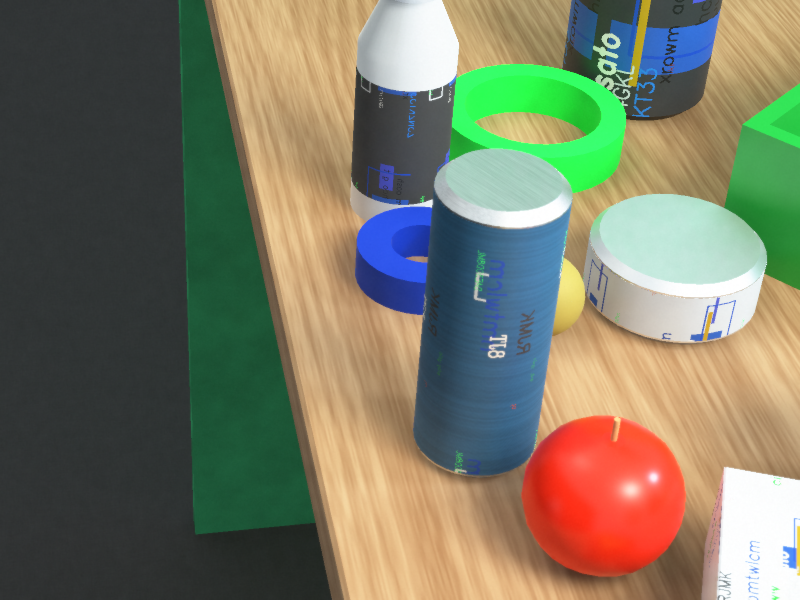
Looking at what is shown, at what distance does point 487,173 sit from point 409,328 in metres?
0.155

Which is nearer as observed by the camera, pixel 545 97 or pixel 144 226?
pixel 545 97

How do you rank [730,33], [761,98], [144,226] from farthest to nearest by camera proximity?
[144,226]
[730,33]
[761,98]

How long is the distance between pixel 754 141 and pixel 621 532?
25.8cm

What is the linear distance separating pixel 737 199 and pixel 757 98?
0.178m

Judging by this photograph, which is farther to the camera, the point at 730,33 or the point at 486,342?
the point at 730,33

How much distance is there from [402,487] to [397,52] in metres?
0.219

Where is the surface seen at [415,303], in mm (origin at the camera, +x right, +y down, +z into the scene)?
(7, 2, 737)

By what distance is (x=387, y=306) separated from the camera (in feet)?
2.439

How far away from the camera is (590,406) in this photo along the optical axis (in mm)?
694

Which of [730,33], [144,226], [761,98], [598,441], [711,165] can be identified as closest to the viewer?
[598,441]

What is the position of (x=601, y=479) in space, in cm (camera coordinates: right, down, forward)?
(7.5, 6.7, 57.7)

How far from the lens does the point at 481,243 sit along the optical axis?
1.895 ft

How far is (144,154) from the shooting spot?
2.026m

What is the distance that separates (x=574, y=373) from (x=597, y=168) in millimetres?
164

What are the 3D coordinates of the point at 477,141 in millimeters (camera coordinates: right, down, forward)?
(41, -84, 826)

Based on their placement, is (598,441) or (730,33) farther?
(730,33)

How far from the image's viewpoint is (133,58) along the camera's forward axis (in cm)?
223.2

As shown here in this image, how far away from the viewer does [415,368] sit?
2.323 ft

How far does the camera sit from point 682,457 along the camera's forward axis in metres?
0.670

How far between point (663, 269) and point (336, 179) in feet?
0.652

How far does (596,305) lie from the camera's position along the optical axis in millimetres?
745

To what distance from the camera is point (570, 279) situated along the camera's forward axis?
711 millimetres
